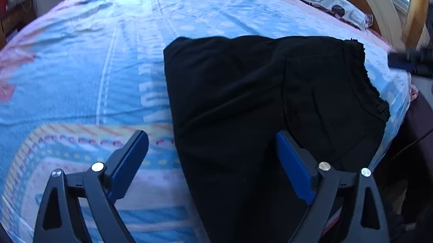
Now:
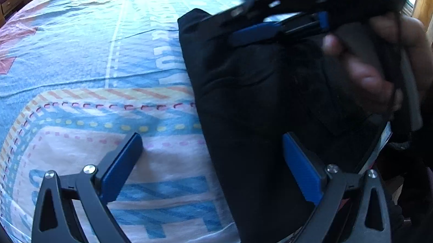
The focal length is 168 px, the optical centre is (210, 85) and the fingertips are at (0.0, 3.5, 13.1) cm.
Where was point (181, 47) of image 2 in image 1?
[165, 80]
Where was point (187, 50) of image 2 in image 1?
[172, 83]
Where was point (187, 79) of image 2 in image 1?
[169, 115]
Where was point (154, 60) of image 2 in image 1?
[139, 97]
